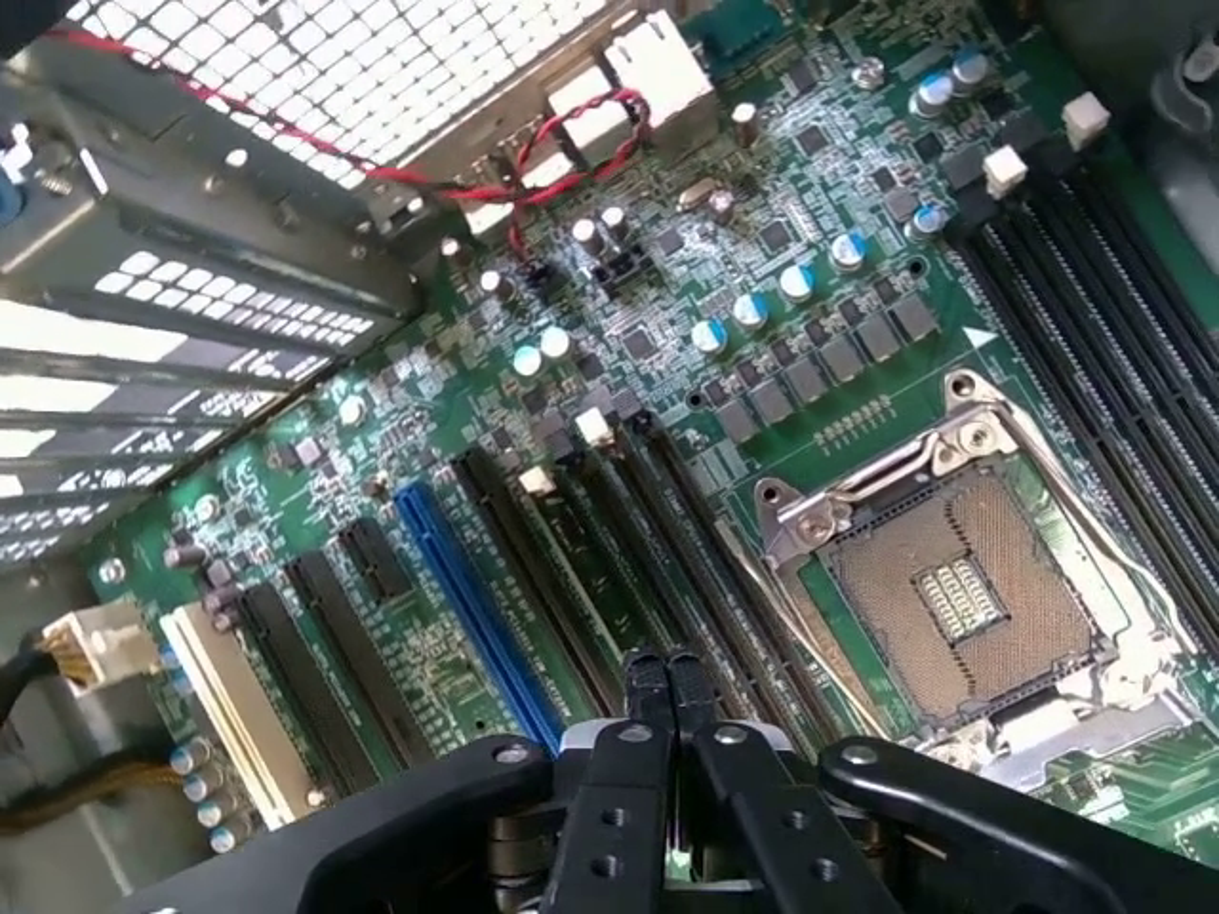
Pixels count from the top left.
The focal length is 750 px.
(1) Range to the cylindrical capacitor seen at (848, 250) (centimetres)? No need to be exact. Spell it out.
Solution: Nineteen centimetres.
